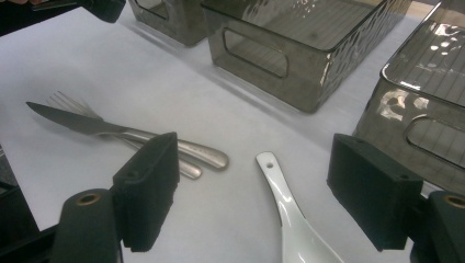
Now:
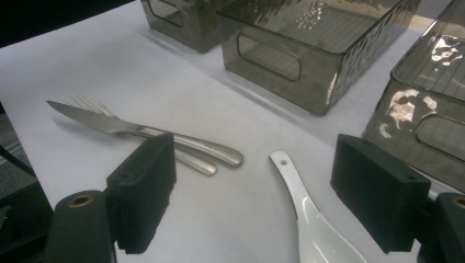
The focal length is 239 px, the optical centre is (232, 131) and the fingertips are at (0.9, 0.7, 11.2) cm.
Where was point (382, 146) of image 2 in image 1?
[375, 145]
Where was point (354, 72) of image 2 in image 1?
[346, 67]
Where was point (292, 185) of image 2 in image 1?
[278, 190]
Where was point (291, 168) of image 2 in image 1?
[277, 171]
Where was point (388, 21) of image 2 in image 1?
[382, 11]
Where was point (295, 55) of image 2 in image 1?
[282, 51]
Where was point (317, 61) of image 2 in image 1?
[305, 58]
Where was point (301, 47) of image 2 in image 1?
[287, 43]
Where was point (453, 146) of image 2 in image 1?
[445, 148]
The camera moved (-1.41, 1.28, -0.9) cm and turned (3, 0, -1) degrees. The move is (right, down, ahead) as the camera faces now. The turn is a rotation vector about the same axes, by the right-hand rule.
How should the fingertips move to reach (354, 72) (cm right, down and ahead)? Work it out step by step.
In image 1: (346, 67)
Lens distortion: small
Corrected for the turn = (346, 67) rotated by (-3, 0, 1) degrees = (346, 82)
Parallax in y = 82 - 72 = 10 px
Pixels from centre = 82 - 131 = -49 px
Depth = (focal length * move down - pixels from centre * move ahead) / parallax = (239 * 1.28 - (-49) * (-0.9)) / 10 = (305.92 - 44.1) / 10 = 261.82 / 10 = 26.2 cm
Right of the camera = (x - centre x) * depth / focal length = (354 - 232) * 26.2 / 239 = 13.4 cm
Down from the camera = (y - centre y) * depth / focal length = (72 - 131) * 26.2 / 239 = -6.5 cm
From the fingertips = (right, down, depth) - fingertips = (13.4, -6.5, 26.2) - (0.9, 0.7, 11.2) = (12.5, -7.2, 15.0) cm
Between the fingers? no
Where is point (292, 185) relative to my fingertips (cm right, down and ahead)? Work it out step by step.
In image 1: (278, 190)
Lens distortion: small
Corrected for the turn = (278, 190) rotated by (-3, 0, 1) degrees = (278, 204)
Parallax in y = 204 - 185 = 19 px
Pixels from centre = 204 - 131 = 73 px
Depth = (focal length * move down - pixels from centre * move ahead) / parallax = (239 * 1.28 - 73 * (-0.9)) / 19 = (305.92 - (-65.7)) / 19 = 371.62 / 19 = 19.6 cm
Right of the camera = (x - centre x) * depth / focal length = (292 - 232) * 19.6 / 239 = 4.9 cm
Down from the camera = (y - centre y) * depth / focal length = (185 - 131) * 19.6 / 239 = 4.4 cm
From the fingertips = (right, down, depth) - fingertips = (4.9, 4.4, 19.6) - (0.9, 0.7, 11.2) = (4.0, 3.7, 8.4) cm
Between the fingers? no
